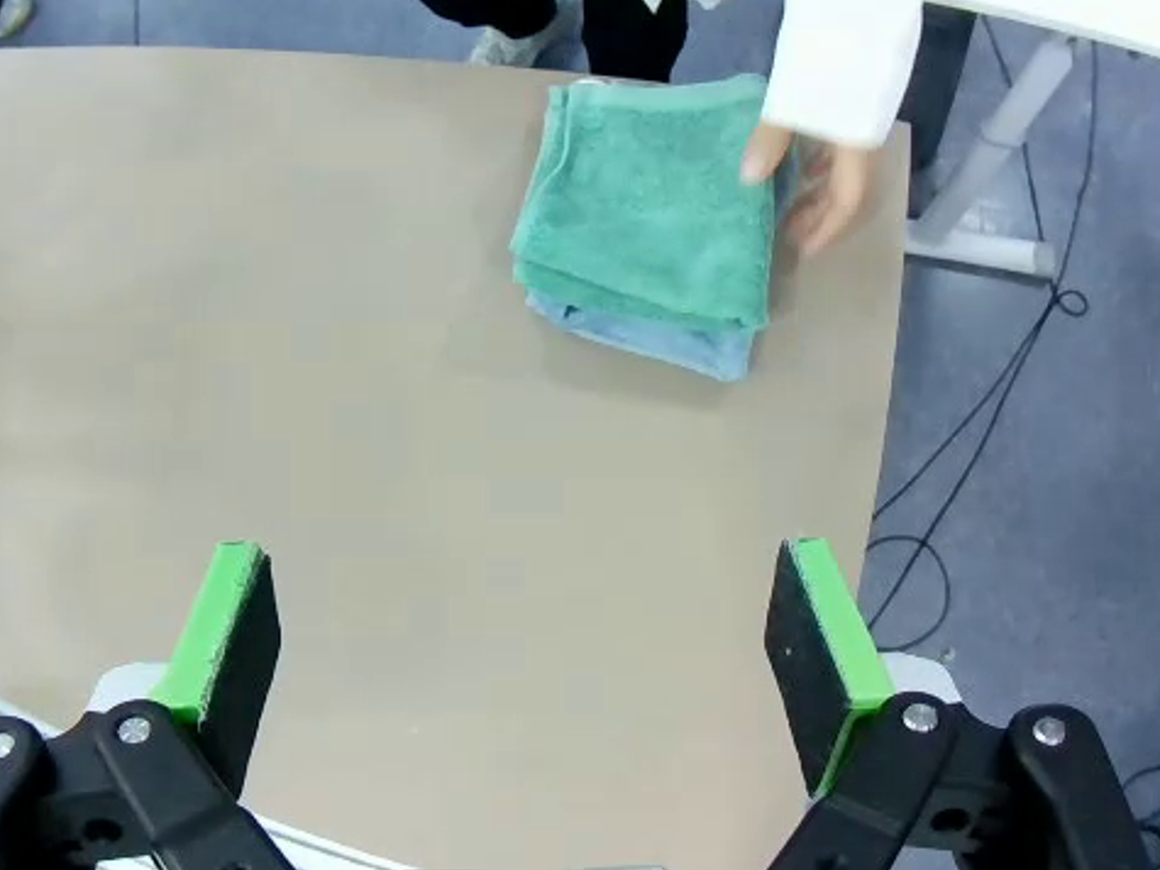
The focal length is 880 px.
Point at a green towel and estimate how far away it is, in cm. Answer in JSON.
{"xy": [641, 223], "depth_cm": 55.6}
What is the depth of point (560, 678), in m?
0.562
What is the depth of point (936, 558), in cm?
132.4
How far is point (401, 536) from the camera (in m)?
0.605
